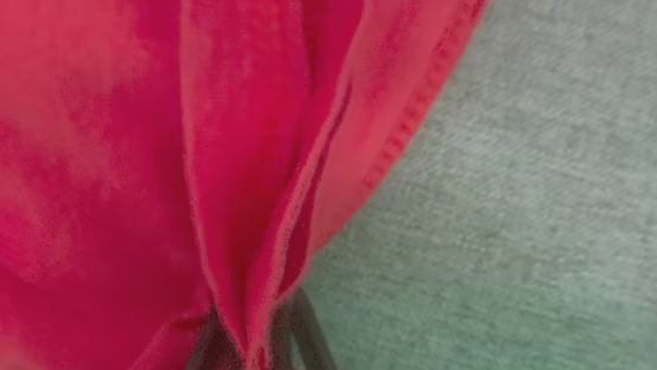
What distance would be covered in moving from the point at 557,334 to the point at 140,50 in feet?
0.266

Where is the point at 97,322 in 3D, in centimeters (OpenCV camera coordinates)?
(-3.7, 2.3, 9.2)

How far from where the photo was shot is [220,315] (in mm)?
86

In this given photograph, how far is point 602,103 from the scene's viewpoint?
10.2 centimetres

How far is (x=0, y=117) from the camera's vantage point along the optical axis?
0.092 metres

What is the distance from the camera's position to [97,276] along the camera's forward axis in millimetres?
93

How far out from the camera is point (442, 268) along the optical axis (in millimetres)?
99

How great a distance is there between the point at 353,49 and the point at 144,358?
2.29 inches

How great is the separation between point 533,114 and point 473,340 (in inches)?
1.49

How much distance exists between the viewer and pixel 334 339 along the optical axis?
0.098 meters

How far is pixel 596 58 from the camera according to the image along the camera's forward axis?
0.102 metres

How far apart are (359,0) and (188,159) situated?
0.117 feet

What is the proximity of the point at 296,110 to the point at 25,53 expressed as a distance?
0.046 meters

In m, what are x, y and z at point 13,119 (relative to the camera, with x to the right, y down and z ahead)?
(-0.052, -0.011, 0.092)

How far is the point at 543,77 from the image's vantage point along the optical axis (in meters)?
0.101

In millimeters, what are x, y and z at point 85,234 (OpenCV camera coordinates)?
(-40, 8, 93)

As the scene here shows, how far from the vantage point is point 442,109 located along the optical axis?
10.0 centimetres

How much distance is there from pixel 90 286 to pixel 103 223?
0.011m
